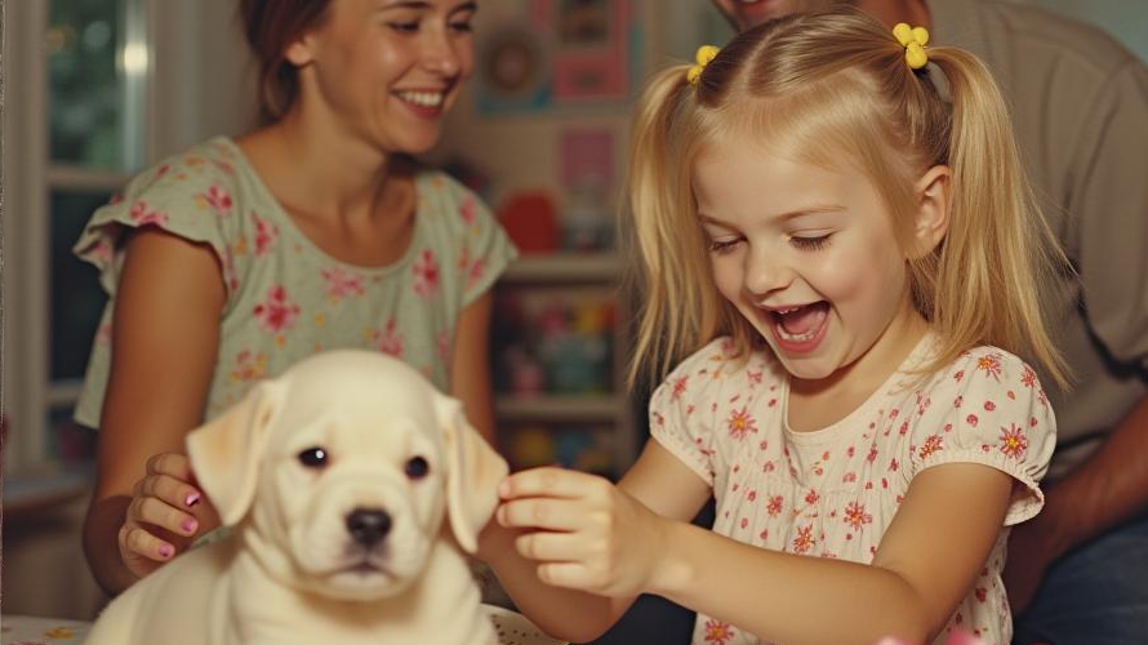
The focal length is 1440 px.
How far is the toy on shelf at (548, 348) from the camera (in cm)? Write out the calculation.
Edge pixels: (492, 341), (620, 341)
Actual size ≈ 34.1 cm
Apparent size = 620 - 492 = 128 px
Depth = focal length · actual size / apparent size = 1440 · 34.1 / 128 = 383.6 cm
